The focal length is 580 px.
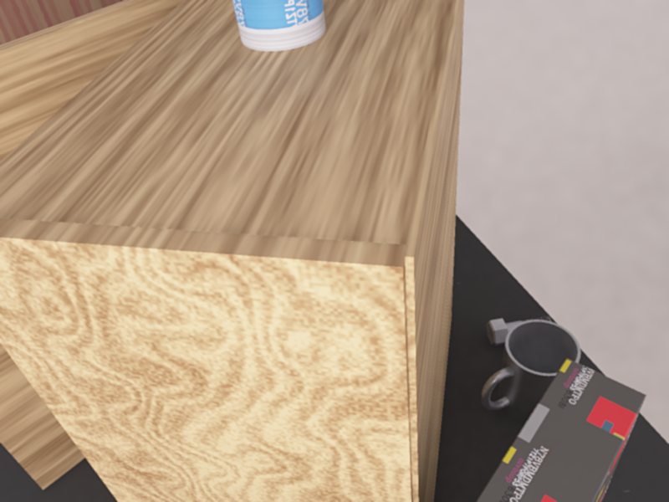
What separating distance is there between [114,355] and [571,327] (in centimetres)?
186.4

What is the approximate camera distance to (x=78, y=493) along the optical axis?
68.4 centimetres

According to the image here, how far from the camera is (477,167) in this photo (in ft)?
8.808

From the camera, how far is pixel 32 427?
64.1cm

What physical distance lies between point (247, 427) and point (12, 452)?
433mm

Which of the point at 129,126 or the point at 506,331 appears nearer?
the point at 129,126

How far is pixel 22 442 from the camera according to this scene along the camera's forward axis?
2.097 feet

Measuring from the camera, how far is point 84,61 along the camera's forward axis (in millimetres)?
520

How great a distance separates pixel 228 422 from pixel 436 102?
22.2 cm

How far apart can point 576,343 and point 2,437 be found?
628 mm

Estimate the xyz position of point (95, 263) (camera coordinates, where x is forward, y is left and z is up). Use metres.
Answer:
(0.272, 0.111, -0.006)

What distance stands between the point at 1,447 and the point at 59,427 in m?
0.141

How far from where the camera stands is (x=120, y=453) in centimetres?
40.7

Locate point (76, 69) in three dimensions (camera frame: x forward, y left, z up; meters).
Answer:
(0.517, 0.228, 0.161)

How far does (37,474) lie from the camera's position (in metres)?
0.673

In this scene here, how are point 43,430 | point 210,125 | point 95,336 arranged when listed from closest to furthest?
point 95,336, point 210,125, point 43,430

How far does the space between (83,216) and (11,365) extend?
1.295 feet

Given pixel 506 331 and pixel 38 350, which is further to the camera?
pixel 506 331

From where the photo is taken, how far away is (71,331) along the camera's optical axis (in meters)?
0.316

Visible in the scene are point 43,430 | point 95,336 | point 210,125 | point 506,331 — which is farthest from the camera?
point 506,331

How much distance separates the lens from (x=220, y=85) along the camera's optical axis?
14.82 inches

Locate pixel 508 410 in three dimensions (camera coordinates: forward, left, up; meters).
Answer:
(0.694, -0.207, -0.189)
